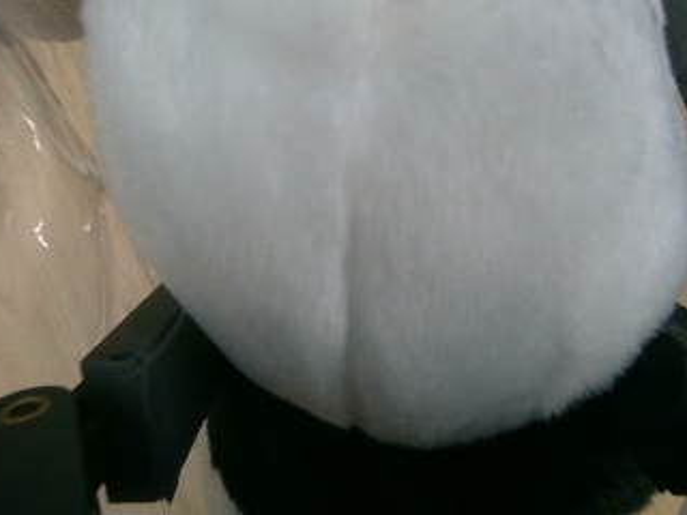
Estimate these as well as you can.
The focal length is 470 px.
Which has more distance from the camera: the point at <78, 192> or the point at <630, 374>?

The point at <78, 192> is more distant.

Which has more distance from the camera: the point at <151, 460> or the point at <46, 286>?

The point at <46, 286> is more distant.

Which has more distance from the camera: the point at <636, 408> or the point at <61, 265>?

The point at <61, 265> is more distant.

Check: the point at <74, 217> nearer than 16 inches to camera?

Yes

